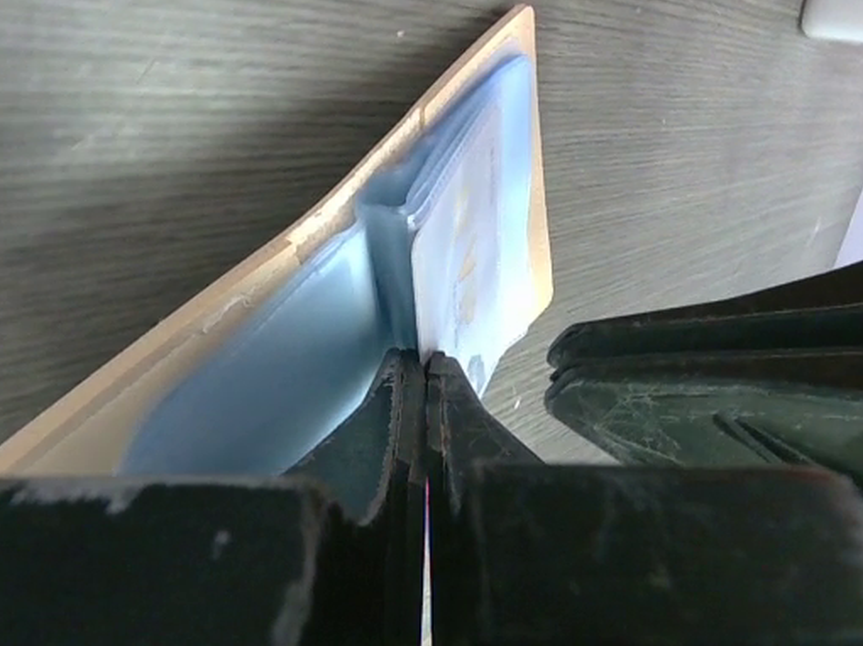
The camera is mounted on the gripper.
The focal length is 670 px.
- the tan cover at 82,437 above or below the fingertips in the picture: below
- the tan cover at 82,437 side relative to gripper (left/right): left
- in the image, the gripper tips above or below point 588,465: above
